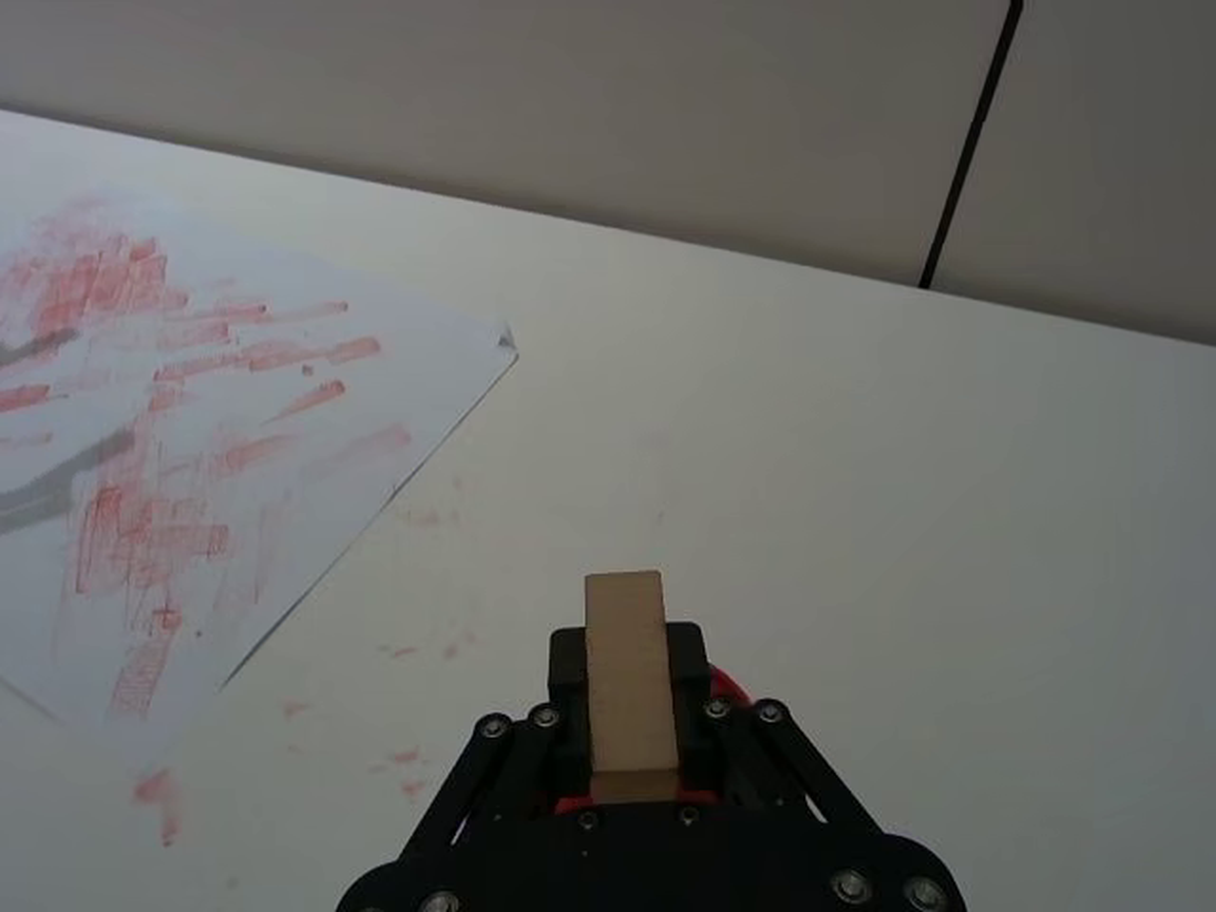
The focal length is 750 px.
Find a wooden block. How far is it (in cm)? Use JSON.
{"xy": [635, 755], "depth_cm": 14.2}
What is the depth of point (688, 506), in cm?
26.7
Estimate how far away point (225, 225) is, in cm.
37.9
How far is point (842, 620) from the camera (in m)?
0.237
